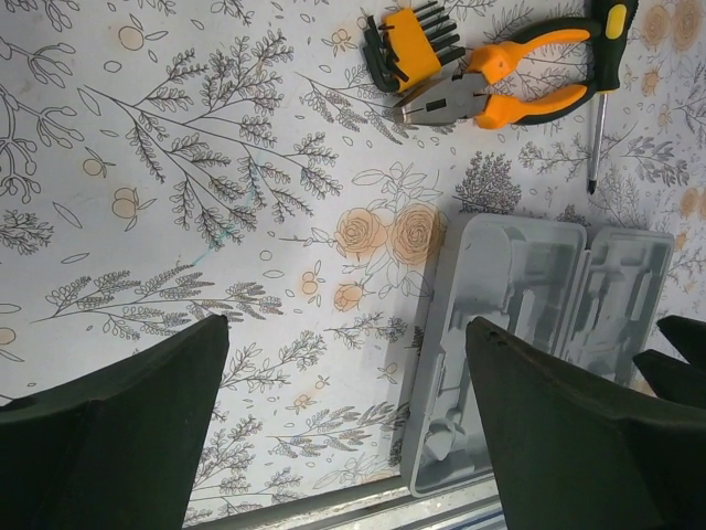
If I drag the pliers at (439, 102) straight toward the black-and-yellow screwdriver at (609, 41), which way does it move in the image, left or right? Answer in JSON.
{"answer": "right"}
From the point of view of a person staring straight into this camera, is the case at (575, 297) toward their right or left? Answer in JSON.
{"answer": "left"}
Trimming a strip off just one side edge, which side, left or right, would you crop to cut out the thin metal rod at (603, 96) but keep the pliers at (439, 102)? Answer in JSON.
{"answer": "right"}
